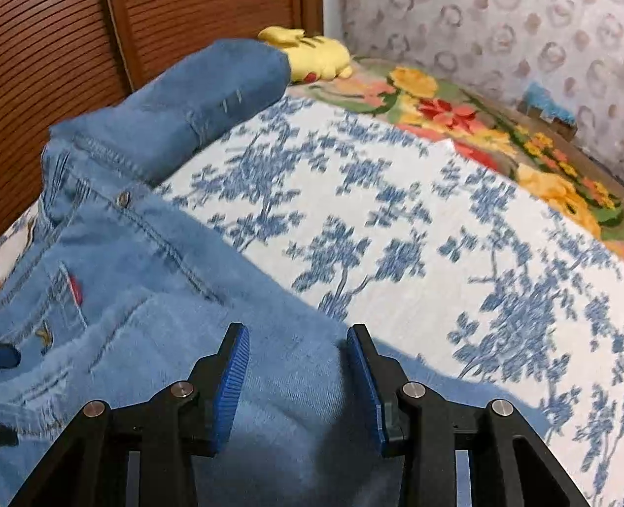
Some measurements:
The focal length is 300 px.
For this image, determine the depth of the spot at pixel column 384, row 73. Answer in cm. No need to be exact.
~103 cm
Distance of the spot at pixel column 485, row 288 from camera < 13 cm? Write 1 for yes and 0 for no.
0
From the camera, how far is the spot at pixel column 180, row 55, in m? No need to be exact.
~0.64 m
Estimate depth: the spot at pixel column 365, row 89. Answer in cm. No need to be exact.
~91 cm
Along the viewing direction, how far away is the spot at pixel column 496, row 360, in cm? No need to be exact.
~16 cm
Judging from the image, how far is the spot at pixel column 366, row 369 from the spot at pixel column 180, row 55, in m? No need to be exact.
~0.85 m
